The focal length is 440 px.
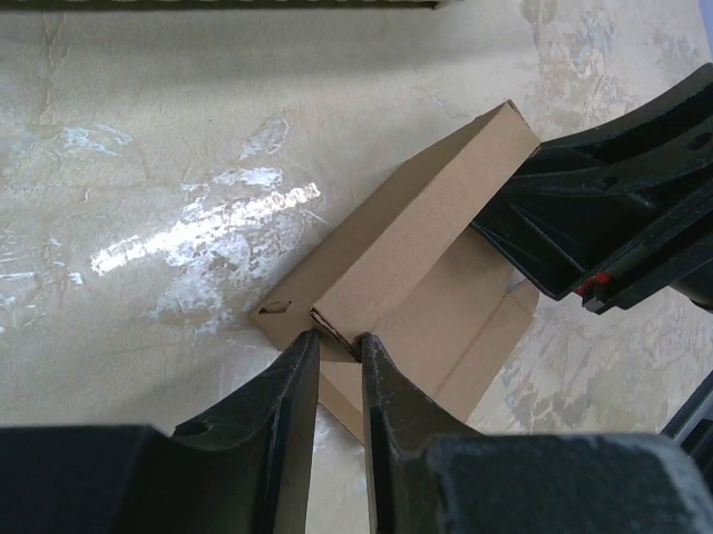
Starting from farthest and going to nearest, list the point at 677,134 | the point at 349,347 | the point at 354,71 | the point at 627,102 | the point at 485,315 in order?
the point at 627,102, the point at 485,315, the point at 354,71, the point at 677,134, the point at 349,347

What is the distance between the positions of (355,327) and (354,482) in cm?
12.6

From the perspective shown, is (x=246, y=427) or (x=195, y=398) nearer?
(x=246, y=427)

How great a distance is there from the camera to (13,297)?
0.533 ft

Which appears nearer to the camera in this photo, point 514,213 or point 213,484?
point 213,484

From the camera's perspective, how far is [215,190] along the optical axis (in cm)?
20.2

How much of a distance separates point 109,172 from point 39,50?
2.07 inches

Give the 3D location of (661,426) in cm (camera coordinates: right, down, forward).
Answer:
(26.5, 13.9, 38.3)

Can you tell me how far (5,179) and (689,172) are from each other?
0.831 ft

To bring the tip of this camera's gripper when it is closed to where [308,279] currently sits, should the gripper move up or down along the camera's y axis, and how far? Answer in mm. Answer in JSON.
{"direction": "up", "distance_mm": 21}

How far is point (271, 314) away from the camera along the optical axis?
17.8 centimetres

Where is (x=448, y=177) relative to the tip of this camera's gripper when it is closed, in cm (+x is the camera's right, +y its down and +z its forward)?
(4.0, -6.0, 1.7)

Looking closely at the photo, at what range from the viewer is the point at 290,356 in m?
0.12

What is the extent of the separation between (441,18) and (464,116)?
0.07 metres

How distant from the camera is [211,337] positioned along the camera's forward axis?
19.7 centimetres

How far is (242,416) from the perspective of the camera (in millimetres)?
79

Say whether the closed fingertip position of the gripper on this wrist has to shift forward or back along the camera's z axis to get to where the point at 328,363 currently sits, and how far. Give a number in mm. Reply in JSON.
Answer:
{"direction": "forward", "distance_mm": 73}

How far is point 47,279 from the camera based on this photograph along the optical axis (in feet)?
0.55

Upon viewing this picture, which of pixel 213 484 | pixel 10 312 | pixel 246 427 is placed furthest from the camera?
pixel 10 312

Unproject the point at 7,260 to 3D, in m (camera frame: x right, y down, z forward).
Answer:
(-0.135, -0.004, 0.162)

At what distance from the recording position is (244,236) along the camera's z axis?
8.18 inches

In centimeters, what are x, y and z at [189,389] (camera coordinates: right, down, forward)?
(-7.7, 5.3, 19.1)

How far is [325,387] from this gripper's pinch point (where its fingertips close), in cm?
8.1

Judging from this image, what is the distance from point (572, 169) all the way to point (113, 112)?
0.694 feet

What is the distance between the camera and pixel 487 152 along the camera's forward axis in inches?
6.90

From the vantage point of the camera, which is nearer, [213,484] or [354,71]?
[213,484]

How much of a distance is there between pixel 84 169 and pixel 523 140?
7.21 inches
